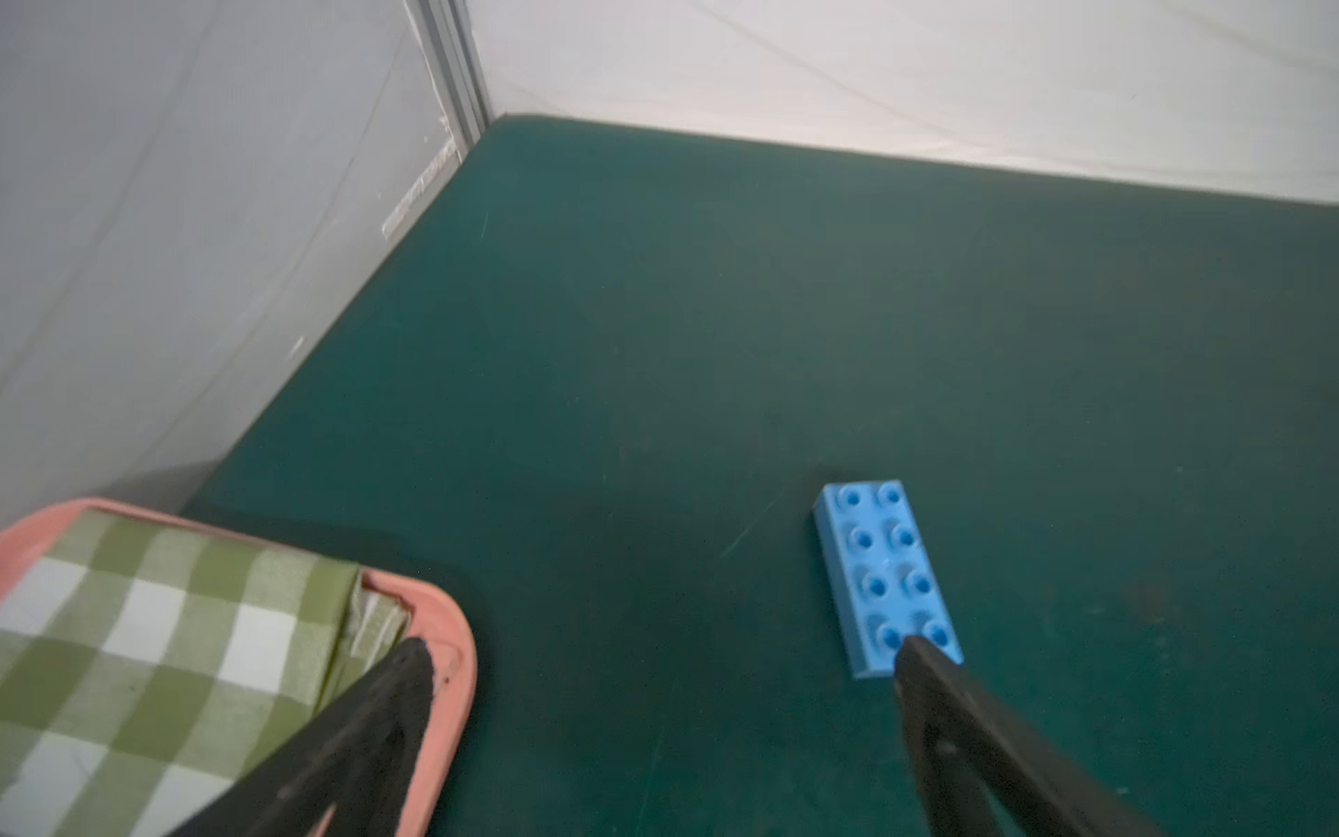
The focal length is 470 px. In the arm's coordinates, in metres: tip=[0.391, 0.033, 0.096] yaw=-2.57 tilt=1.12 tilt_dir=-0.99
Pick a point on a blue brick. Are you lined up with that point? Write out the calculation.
Blue brick: at (886, 588)
Spot straight below the gripper: (671, 725)
Offset right in the image ≈ 0.078 m
Offset up in the image ≈ 0.037 m
Image right, in the arm's axes = (cos(yaw), sin(yaw)) = (cos(-2.57), sin(-2.57)) = (-0.841, -0.541)
Image up, in the arm's axes = (-sin(yaw), cos(yaw)) = (0.541, -0.841)
Move = offset right × image right + offset up × image up = 0.078 × (-0.841, -0.541) + 0.037 × (0.541, -0.841) = (-0.046, -0.073) m
Goal = tip + move = (0.391, 0.033) + (-0.046, -0.073) = (0.345, -0.040) m
Length of the move = √((-0.046)² + (-0.073)²) = 0.086 m
Lined up (within 0.02 m)? 0.086 ≥ 0.02, so no
